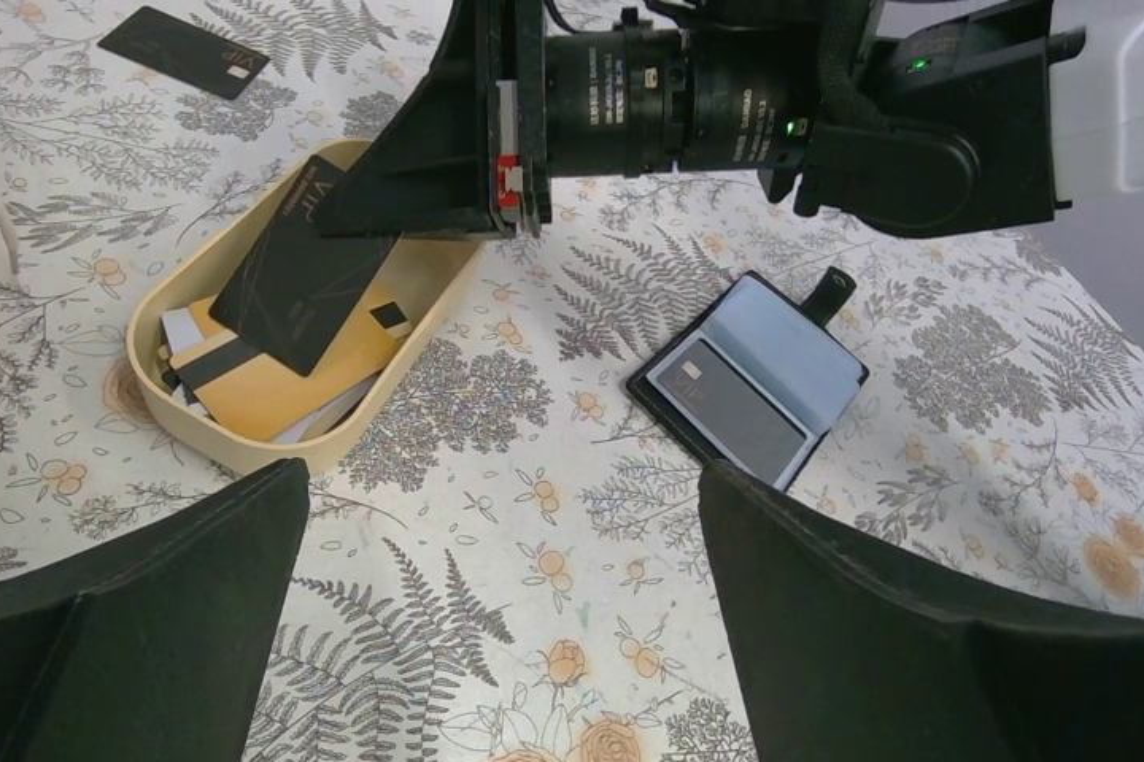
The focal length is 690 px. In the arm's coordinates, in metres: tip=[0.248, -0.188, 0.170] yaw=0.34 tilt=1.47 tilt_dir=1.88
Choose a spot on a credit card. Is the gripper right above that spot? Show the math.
Credit card: at (158, 40)
Where the gripper would land: (400, 647)
Gap right in the picture ≈ -0.185 m
Gap up in the picture ≈ 0.343 m
Picture right, in the arm's axes = (cos(yaw), sin(yaw)) = (cos(0.34), sin(0.34)) = (0.943, 0.333)
Picture up, in the arm's axes = (-sin(yaw), cos(yaw)) = (-0.333, 0.943)
Move = gap right × picture right + gap up × picture up = -0.185 × (0.943, 0.333) + 0.343 × (-0.333, 0.943) = (-0.289, 0.262) m
Goal = tip + move = (0.248, -0.188) + (-0.289, 0.262) = (-0.041, 0.074) m
Distance to move = √((-0.289)² + 0.262²) = 0.390 m
Lined up (within 0.02 m)? 0.390 ≥ 0.02, so no
